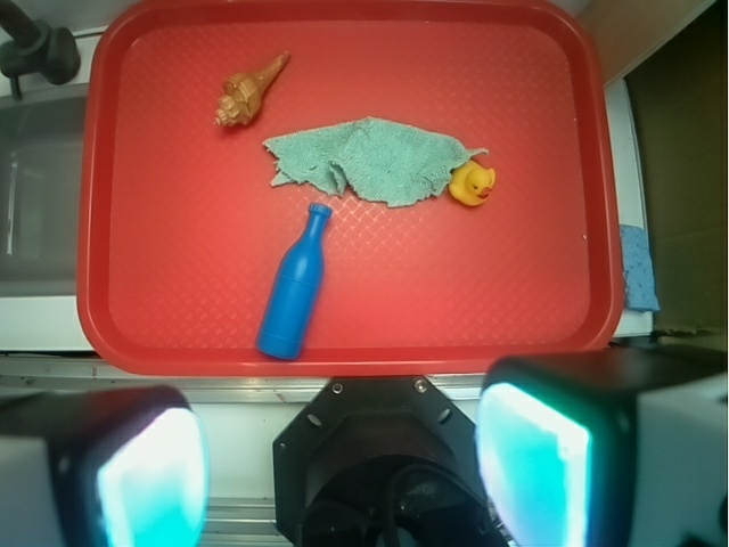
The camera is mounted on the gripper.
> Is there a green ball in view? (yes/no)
no
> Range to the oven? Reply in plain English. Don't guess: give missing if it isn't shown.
missing
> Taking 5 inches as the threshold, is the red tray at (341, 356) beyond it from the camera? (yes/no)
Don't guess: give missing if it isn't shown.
yes
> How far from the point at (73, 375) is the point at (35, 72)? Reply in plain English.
distance from the point at (35, 72) to the point at (73, 375) is roughly 10.1 inches
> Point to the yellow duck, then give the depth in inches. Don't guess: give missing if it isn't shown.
(473, 181), 10.4 inches
